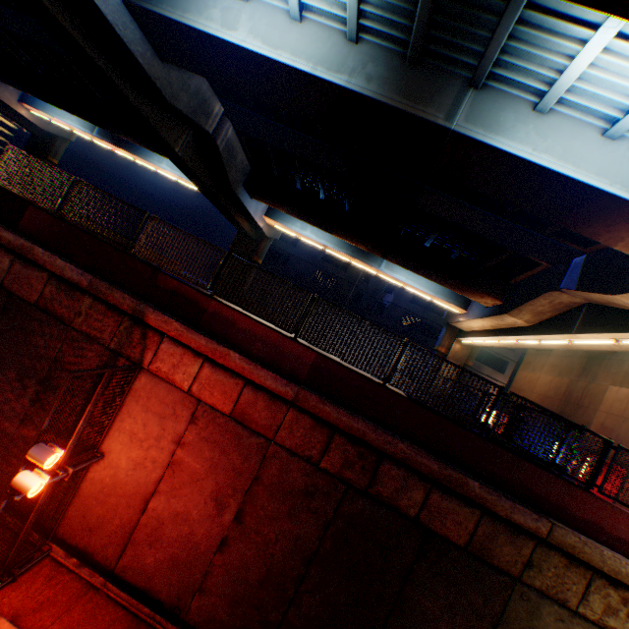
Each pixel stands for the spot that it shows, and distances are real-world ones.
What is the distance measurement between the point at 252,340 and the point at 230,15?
9431mm

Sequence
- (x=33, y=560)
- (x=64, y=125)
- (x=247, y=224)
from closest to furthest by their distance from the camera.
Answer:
(x=33, y=560) < (x=247, y=224) < (x=64, y=125)

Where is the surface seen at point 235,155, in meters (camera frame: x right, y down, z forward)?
(-4.62, -9.27, 18.38)

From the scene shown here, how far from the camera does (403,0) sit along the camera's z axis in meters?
7.39

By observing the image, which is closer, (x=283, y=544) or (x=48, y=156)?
(x=283, y=544)

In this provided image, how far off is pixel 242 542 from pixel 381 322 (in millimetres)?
34317

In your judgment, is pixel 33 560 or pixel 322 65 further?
pixel 322 65

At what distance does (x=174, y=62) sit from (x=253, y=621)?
1701 cm

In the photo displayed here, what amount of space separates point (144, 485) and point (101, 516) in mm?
1338

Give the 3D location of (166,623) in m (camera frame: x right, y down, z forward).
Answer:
(-3.40, 7.10, 7.23)

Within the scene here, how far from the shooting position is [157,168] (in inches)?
1097

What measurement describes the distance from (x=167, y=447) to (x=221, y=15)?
1208cm

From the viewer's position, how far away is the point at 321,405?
23.8 ft

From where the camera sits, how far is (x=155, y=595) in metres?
7.45

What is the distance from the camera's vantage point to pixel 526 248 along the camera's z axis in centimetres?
1523

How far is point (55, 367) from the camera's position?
8172mm

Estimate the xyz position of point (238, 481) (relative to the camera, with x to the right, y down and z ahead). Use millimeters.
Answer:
(-1813, 3964, 7484)

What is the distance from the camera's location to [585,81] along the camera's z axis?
7199 mm

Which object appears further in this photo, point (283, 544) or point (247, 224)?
point (247, 224)

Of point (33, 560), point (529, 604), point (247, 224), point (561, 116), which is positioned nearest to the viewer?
point (529, 604)

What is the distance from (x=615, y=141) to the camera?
25.6 ft

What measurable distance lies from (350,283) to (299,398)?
34.1 m

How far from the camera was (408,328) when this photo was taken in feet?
129
